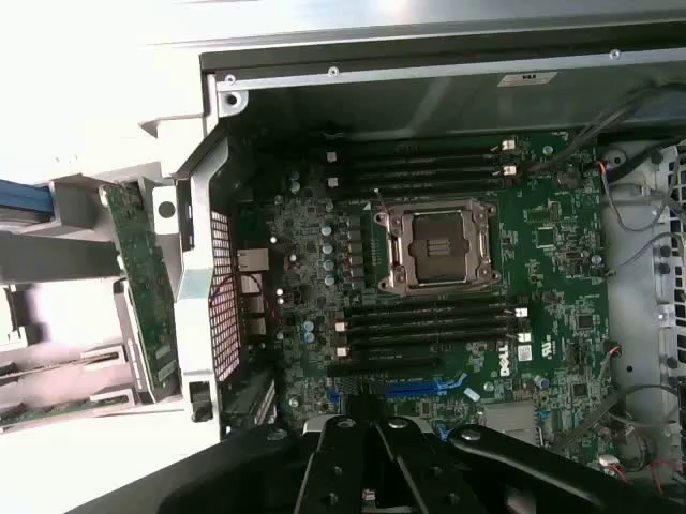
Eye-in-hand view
depth reading for the spot at (459, 310) (centimetres) ... 35.2
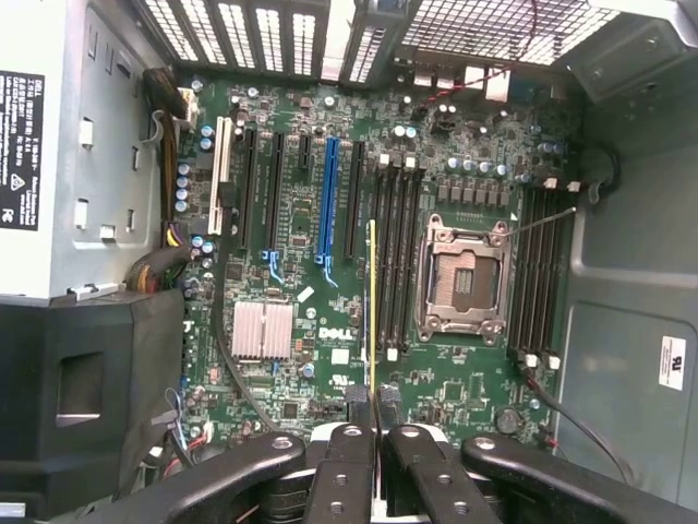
depth reading for the spot at (588, 193) (centimetres) ... 34.7
